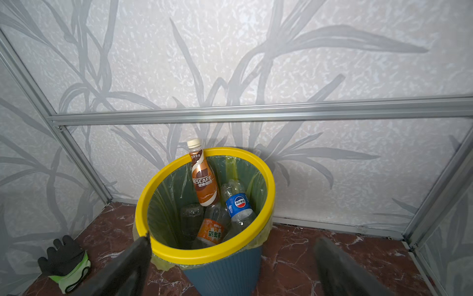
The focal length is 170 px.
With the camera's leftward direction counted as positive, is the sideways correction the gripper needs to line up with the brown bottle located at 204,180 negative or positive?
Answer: Positive.
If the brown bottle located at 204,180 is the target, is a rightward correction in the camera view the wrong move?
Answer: Yes.
